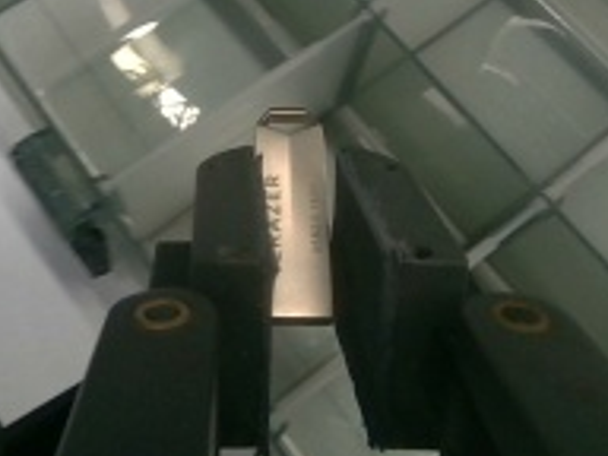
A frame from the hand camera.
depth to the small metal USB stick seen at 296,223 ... 10 cm.
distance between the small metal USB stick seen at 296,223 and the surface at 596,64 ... 12 cm.
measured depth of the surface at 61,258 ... 16 cm.
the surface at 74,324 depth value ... 15 cm.
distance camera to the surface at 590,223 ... 17 cm.
